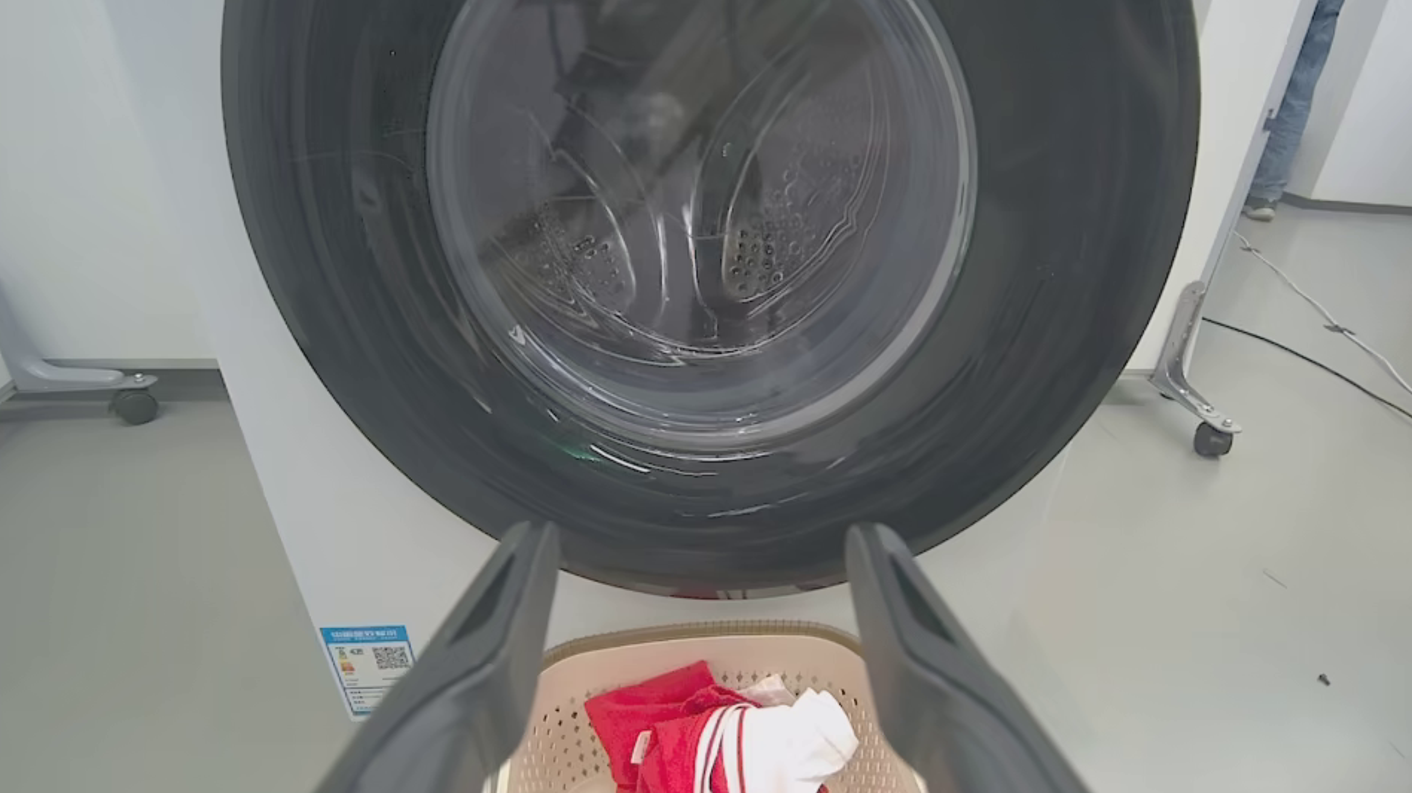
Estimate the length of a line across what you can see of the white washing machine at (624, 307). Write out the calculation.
True size ≈ 53.6 cm
Endpoints: (203, 307), (1152, 307)
Size in pixels = 1152 − 203 = 949 px
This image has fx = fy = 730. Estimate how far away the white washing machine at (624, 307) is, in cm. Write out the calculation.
Distance = focal length × true size ÷ size in pixels = 730 × 53.6 ÷ 949 = 41.2 cm
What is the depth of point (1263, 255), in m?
2.35
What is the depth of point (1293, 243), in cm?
251.5
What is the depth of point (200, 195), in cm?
39.6
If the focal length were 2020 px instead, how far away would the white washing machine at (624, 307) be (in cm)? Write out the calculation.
Distance = focal length × true size ÷ size in pixels = 2020 × 53.6 ÷ 949 = 114.1 cm
